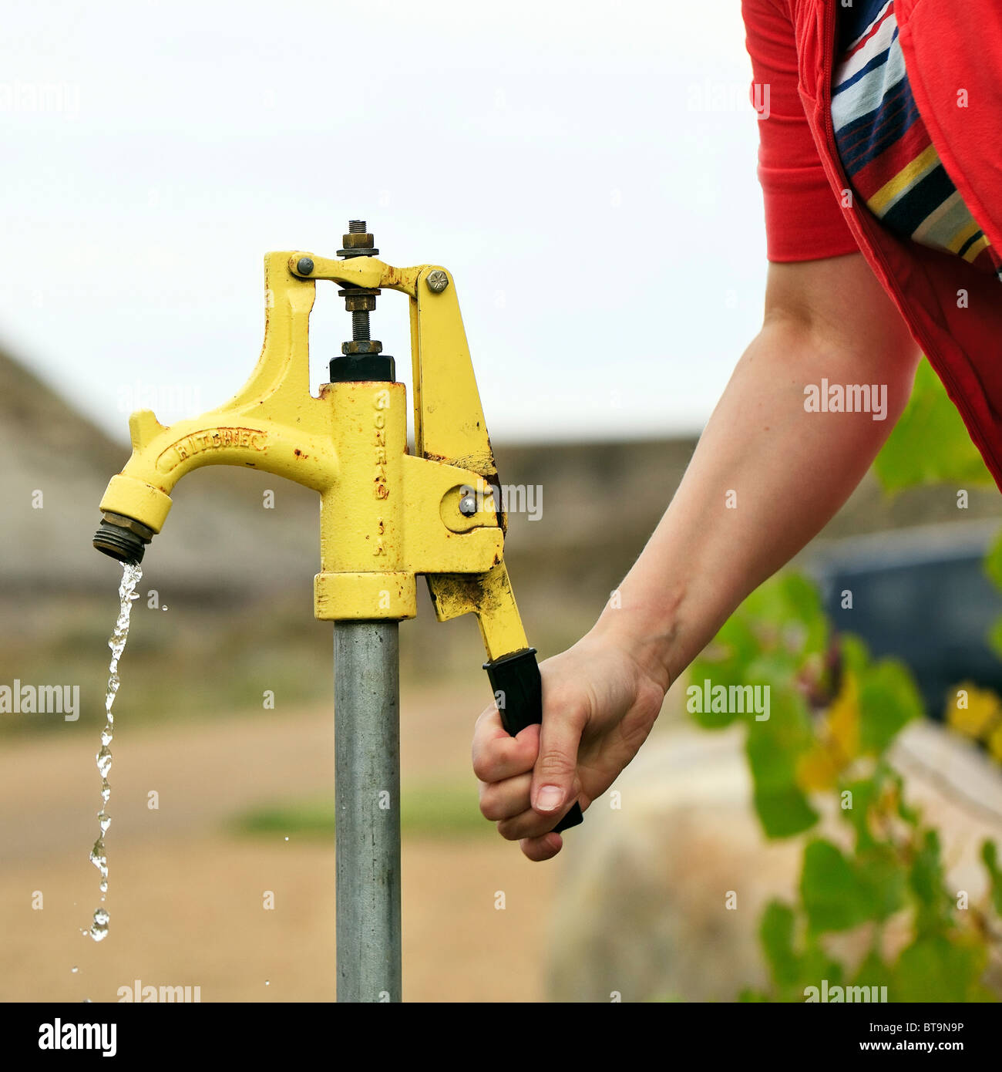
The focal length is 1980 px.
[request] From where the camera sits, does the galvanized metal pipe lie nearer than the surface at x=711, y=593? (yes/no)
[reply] yes
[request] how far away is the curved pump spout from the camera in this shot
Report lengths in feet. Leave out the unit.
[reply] 4.1
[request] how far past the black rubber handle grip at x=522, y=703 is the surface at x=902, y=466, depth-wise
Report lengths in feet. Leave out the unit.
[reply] 1.8
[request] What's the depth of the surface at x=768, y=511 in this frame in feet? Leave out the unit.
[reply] 4.9
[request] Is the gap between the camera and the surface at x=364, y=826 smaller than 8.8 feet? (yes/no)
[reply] yes
